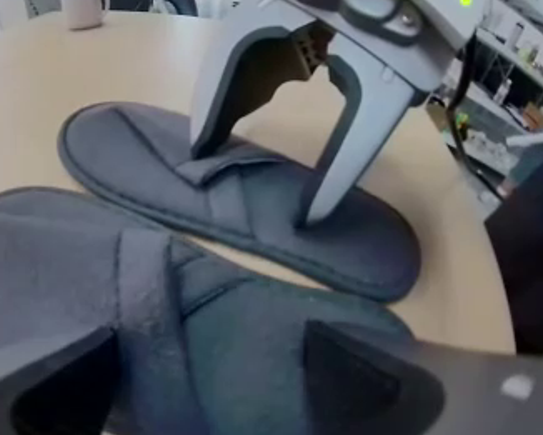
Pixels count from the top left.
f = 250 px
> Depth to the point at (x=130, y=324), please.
8 centimeters
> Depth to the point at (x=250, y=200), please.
15 centimeters
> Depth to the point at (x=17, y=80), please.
18 centimeters
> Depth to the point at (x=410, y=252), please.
16 centimeters
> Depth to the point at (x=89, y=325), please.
7 centimeters
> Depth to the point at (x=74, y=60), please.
23 centimeters
